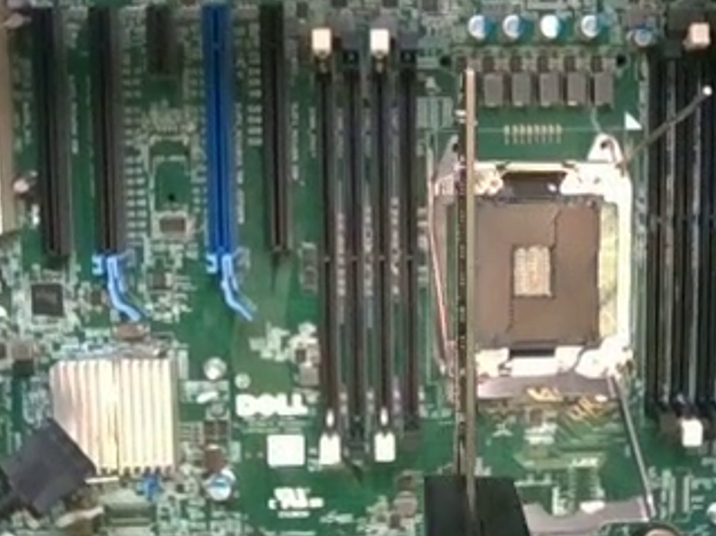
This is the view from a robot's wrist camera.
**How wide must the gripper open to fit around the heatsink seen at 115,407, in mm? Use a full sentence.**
The heatsink seen at 115,407 is roughly 44 millimeters across.

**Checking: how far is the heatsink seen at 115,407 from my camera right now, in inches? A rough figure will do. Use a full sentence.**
The camera is separated from the heatsink seen at 115,407 by 13 inches.

